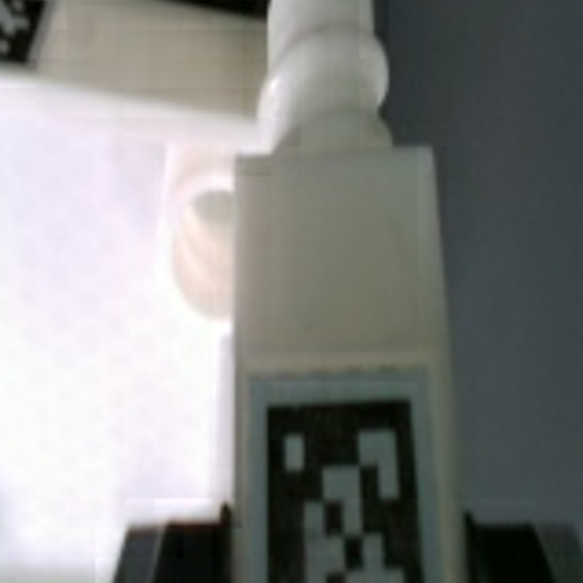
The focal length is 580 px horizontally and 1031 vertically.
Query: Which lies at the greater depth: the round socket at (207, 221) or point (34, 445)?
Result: Point (34, 445).
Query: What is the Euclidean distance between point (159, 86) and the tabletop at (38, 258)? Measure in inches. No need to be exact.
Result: 3 in.
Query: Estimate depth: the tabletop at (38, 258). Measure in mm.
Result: 185 mm.
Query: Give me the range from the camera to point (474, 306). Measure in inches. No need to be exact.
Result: 8 in.
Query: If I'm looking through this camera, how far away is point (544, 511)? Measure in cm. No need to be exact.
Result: 26 cm.
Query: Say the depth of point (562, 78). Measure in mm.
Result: 178 mm.
